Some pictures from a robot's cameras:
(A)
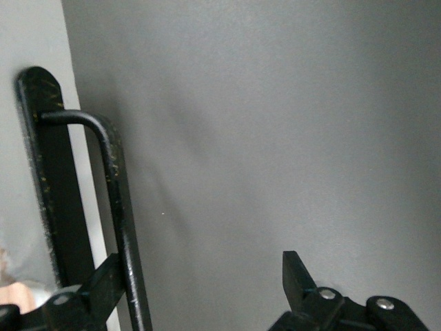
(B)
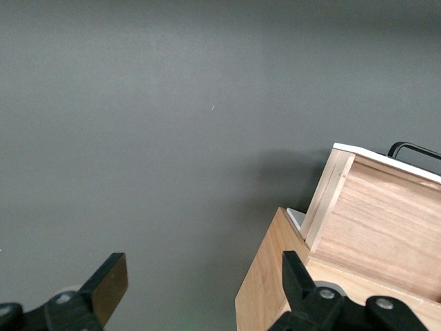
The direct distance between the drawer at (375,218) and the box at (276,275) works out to 200 millimetres.
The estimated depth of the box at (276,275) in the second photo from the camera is 466 millimetres.
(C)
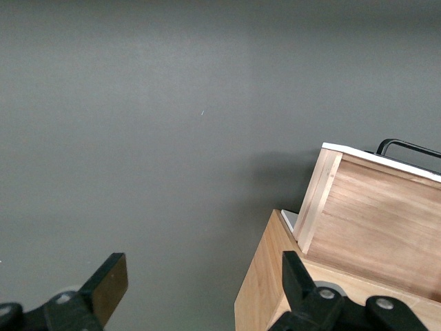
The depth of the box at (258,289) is 501 millimetres.
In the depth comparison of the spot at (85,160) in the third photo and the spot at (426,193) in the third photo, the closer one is the spot at (426,193) in the third photo.
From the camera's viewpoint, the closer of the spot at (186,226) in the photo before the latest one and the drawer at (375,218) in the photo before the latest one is the drawer at (375,218) in the photo before the latest one.
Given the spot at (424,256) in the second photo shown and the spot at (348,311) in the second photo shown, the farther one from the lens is the spot at (424,256) in the second photo shown.
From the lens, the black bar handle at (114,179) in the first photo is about 130 millimetres away.
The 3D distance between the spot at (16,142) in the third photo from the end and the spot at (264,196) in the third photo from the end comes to 220 millimetres.
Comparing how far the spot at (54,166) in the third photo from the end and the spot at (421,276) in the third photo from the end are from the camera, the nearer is the spot at (54,166) in the third photo from the end.
